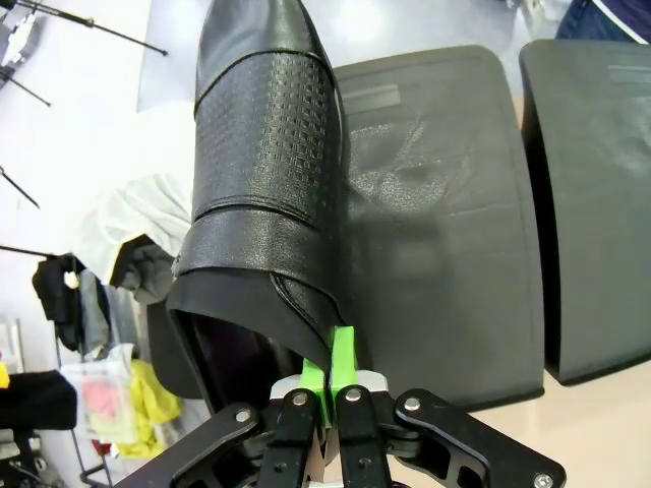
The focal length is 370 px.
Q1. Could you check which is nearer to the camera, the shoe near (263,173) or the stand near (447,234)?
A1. the shoe

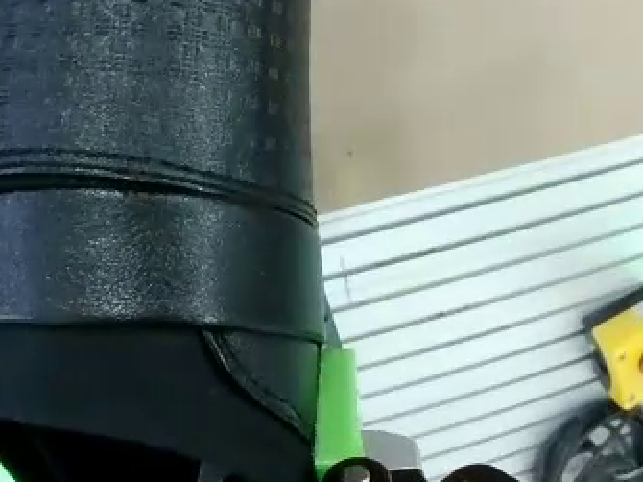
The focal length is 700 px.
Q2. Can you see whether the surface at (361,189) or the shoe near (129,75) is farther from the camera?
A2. the surface at (361,189)

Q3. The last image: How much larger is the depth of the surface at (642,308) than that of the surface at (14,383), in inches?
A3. 18.7 inches

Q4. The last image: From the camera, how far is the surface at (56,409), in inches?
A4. 3.7 inches

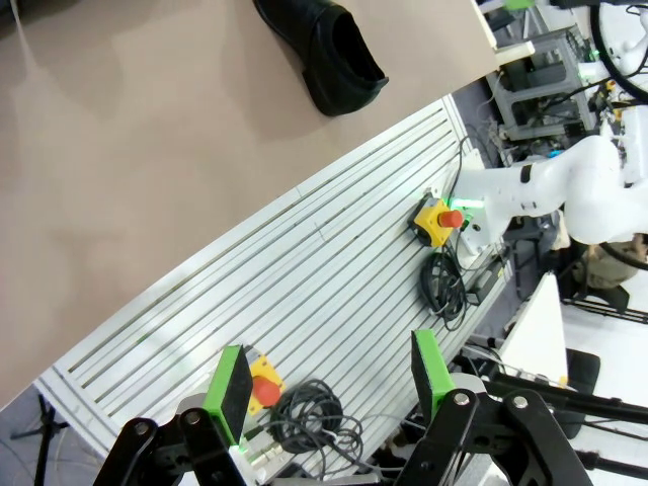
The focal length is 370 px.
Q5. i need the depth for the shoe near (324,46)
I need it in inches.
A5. 15.2 inches

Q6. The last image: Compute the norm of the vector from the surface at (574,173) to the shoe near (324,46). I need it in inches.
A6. 21.2 inches

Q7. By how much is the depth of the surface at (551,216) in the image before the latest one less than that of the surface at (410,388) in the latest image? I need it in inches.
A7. 10.2 inches

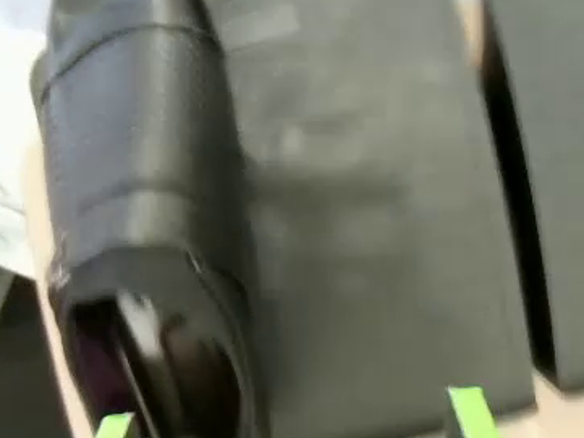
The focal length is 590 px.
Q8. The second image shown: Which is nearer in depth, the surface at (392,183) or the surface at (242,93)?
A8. the surface at (242,93)

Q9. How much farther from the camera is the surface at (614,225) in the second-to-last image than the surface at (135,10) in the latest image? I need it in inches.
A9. 11.5 inches

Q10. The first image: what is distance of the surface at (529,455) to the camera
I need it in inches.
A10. 2.9 inches

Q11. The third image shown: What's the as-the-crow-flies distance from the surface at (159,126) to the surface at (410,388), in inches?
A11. 29.3 inches

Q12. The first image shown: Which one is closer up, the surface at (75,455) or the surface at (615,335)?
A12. the surface at (615,335)

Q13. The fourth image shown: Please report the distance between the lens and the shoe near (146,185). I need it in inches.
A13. 8.1 inches

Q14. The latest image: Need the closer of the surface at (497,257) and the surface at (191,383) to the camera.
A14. the surface at (191,383)

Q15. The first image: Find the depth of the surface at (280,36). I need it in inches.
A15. 5.5 inches

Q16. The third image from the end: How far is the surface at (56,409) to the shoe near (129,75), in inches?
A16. 2.0 inches

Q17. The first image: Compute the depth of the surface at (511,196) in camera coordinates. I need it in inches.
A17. 8.6 inches

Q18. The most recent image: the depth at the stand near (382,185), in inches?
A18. 10.8 inches

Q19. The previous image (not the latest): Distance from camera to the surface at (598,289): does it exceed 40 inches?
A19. yes

